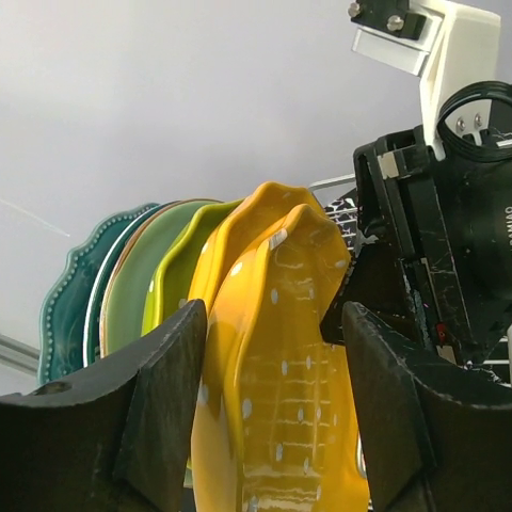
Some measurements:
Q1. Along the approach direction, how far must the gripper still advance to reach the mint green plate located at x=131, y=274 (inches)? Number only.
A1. 2.5

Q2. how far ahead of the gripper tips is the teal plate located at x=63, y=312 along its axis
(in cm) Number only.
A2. 5.6

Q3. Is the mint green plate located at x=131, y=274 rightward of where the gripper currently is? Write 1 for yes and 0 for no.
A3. 0

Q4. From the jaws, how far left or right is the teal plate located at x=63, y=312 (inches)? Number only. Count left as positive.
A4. 5.2

